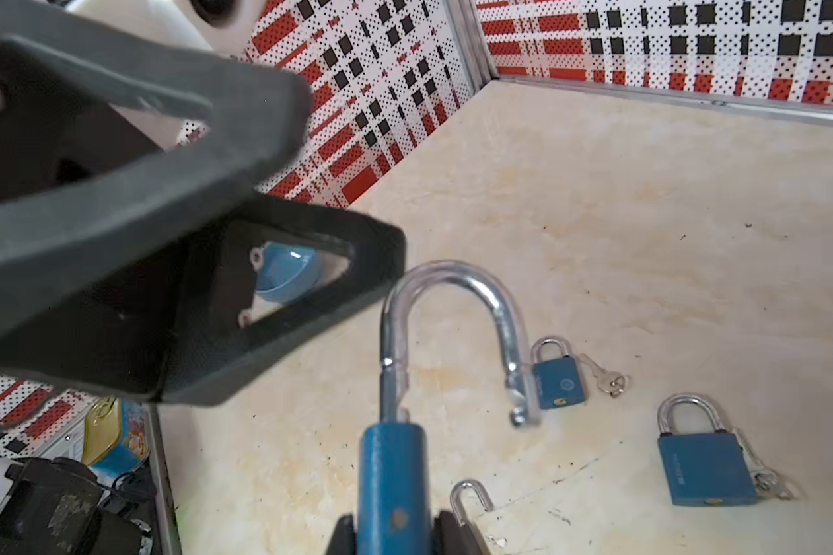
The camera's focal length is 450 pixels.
For this image, determine the depth of the small blue padlock seen at (705, 468). Measure in centimeters.
Answer:
28 cm
What would the small blue padlock seen at (705, 468) measure tip to tip (centimeters)?
Answer:
7 cm
If I'm looking through this camera, how far away is the silver shackle seen at (410, 283) (centimeters)?
Answer:
10 cm
